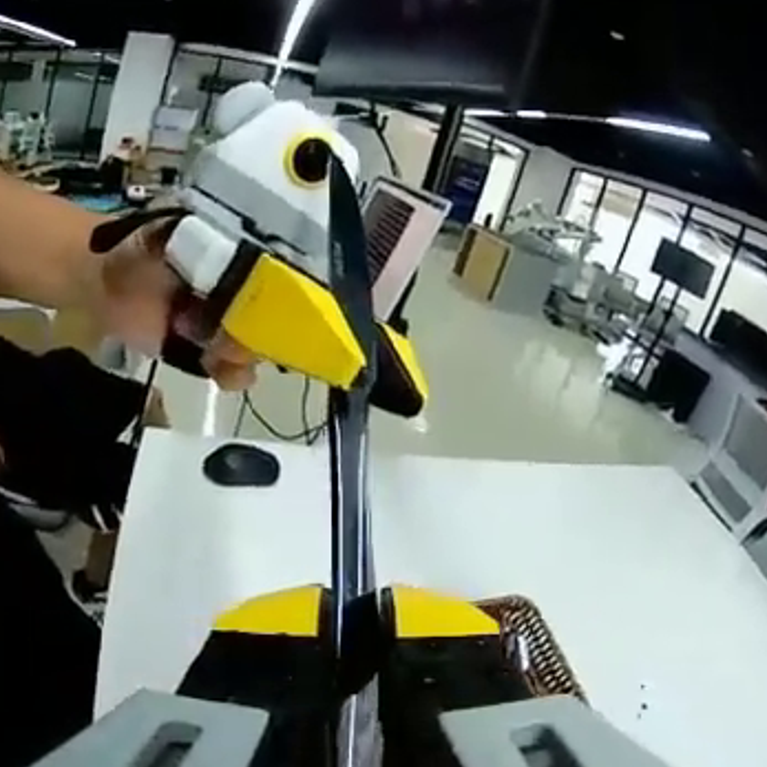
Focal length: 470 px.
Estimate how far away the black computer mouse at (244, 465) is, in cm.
63.9
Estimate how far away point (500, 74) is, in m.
0.392
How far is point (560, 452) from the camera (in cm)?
277.4
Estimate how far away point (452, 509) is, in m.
0.664
